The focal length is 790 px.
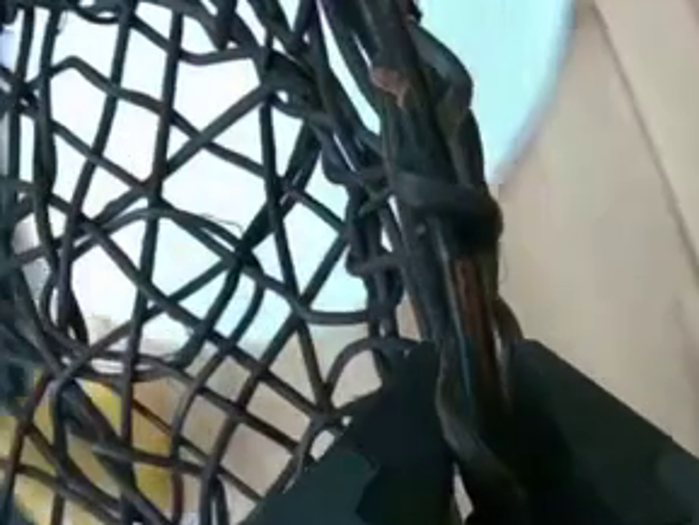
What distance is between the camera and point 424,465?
7.1 centimetres

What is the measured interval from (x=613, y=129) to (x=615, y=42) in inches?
1.51

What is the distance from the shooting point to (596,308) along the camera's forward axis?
318mm

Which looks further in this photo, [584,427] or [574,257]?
[574,257]

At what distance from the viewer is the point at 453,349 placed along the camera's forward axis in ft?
0.292

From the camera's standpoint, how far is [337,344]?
372 millimetres

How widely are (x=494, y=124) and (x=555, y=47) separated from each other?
0.043m

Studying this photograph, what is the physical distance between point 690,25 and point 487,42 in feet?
0.288

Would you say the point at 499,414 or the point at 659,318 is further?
the point at 659,318

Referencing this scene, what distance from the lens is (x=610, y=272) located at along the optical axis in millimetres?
317

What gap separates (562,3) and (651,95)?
59 mm

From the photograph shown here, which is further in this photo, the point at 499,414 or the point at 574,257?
the point at 574,257

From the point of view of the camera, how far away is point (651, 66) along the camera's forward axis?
316 mm

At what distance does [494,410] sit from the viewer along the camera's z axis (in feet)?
0.288

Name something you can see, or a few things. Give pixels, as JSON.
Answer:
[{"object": "basket", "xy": [112, 160]}]

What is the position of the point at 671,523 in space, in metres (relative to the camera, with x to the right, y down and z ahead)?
(0.025, 0.020, 0.059)

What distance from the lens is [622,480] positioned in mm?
67

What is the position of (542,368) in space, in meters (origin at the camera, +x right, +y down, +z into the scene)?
(0.024, 0.013, 0.095)
